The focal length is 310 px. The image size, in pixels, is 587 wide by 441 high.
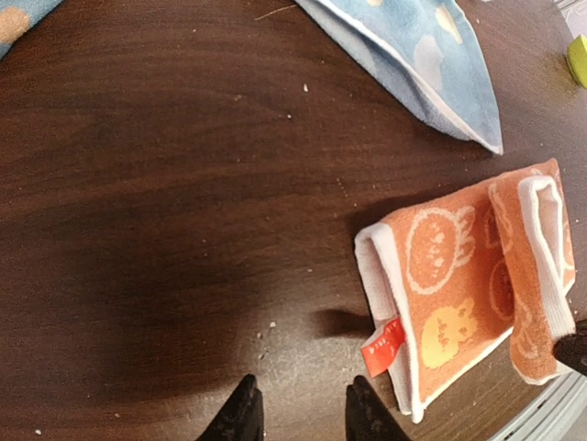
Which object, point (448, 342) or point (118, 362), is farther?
point (448, 342)

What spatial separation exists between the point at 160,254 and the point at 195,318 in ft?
0.108

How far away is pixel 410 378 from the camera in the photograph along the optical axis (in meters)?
0.159

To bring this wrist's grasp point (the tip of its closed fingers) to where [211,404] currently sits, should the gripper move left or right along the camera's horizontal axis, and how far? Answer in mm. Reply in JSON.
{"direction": "left", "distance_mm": 44}

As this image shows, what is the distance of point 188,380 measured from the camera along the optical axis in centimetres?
12.6

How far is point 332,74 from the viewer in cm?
16.7

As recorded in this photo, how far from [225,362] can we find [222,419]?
2.79 inches

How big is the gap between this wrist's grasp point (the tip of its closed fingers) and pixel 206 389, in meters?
0.062

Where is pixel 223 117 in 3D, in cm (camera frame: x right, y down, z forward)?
(-3.8, -5.5, 14.2)

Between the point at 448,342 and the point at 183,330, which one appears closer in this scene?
the point at 183,330

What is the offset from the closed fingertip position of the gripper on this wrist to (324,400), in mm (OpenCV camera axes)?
(11, 38, 56)

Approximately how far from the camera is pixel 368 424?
6.4 cm

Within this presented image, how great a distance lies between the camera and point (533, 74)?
27.9 cm

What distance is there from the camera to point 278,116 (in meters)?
0.153

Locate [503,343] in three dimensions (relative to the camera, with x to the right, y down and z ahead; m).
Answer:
(0.167, 0.094, 0.207)

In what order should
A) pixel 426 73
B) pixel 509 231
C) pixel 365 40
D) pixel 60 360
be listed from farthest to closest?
pixel 426 73
pixel 365 40
pixel 509 231
pixel 60 360

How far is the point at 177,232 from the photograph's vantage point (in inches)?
5.16

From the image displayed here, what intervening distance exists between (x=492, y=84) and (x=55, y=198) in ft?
1.120

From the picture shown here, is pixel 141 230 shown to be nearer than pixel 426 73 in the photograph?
Yes

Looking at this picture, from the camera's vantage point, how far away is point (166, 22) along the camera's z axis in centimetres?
13.3

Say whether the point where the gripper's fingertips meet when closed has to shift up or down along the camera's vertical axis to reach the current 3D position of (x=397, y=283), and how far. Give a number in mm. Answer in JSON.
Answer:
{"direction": "up", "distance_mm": 26}

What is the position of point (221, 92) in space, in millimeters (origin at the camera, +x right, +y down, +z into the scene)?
(-40, -70, 143)

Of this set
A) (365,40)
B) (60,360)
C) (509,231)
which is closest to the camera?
(60,360)

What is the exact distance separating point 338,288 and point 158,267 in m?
0.089

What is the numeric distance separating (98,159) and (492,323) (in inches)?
10.33

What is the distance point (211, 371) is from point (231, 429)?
2.99 inches

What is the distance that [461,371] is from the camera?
0.177 m
